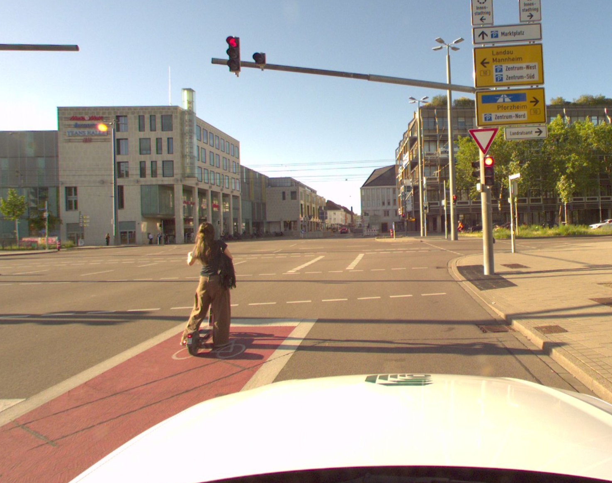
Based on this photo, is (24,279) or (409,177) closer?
(24,279)

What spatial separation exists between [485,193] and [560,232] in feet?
121

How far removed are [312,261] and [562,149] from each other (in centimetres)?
5053

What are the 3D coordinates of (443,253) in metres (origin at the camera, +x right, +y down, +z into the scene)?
(6.53, 0.61, 18.02)

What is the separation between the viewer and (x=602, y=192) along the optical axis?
59.3m

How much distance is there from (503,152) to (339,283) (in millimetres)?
49888

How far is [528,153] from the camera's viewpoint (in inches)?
2347

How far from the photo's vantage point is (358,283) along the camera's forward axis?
1025 cm

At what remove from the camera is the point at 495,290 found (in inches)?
314

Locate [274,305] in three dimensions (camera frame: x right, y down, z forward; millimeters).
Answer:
(-486, 1187, 7902)

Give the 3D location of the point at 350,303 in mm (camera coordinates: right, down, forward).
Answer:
(920, 1169, 7678)

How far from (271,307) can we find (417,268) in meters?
6.64

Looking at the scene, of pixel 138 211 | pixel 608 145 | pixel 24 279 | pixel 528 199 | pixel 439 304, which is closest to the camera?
pixel 439 304

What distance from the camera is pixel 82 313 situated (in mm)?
8341

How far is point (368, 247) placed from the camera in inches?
980

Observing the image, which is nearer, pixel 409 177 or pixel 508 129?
pixel 508 129

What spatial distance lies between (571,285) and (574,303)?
192 cm

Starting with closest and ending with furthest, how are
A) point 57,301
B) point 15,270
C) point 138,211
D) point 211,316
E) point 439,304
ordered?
point 211,316 → point 439,304 → point 57,301 → point 15,270 → point 138,211

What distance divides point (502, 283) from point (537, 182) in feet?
172

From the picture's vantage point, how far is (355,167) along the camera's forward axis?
36772 mm

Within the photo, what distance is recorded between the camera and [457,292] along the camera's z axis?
811 cm

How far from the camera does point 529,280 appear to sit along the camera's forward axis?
8720 mm

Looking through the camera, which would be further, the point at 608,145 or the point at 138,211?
the point at 138,211
